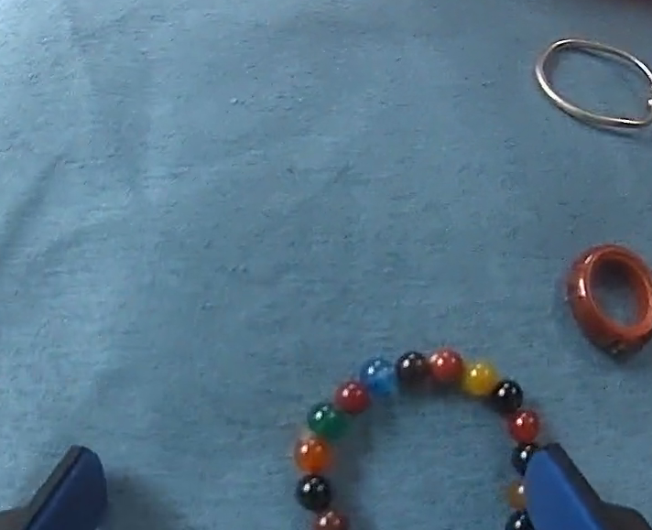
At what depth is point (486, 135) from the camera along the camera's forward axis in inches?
6.34

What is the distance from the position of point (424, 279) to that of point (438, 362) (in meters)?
0.022

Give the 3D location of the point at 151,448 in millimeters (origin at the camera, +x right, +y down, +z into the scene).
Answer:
(-38, 40, 114)

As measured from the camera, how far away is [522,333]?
0.133 meters

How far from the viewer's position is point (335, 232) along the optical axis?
0.141 metres

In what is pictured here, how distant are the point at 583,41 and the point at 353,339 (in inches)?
5.93

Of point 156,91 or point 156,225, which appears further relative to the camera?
point 156,91

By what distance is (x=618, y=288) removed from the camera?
140 millimetres

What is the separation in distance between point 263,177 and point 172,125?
0.032 m

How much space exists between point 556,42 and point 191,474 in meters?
0.187

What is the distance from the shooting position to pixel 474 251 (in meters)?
0.142

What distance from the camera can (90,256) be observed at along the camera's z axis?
5.23 inches

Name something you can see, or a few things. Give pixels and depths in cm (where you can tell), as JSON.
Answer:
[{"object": "blue cloth", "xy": [40, 163], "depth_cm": 14.5}, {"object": "multicoloured bead bracelet", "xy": [420, 502]}]

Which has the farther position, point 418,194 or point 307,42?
point 307,42

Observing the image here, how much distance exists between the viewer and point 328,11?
7.18 inches

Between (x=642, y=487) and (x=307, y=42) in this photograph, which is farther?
(x=307, y=42)

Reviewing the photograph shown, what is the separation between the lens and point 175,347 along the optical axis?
12.5cm

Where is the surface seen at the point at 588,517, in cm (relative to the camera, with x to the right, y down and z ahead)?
(4.6, 4.3, 8.3)
